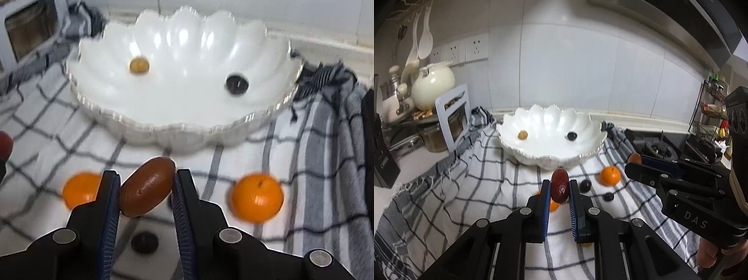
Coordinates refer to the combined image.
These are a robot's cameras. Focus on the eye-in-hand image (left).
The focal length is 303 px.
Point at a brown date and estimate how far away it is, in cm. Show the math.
Pixel: (148, 185)
Edges: (134, 172), (161, 203)
Span in the image = √((161 − 134)² + (203 − 172)²) = 41 px
Real span ≈ 1.7 cm
Distance from the camera = focal length × real span ÷ span in the image = 303 × 1.7 ÷ 41 = 12.6 cm
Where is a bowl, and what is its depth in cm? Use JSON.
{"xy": [181, 137], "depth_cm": 25.9}
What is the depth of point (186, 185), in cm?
10.8
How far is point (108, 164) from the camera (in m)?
0.310
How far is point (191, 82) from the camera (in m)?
0.411
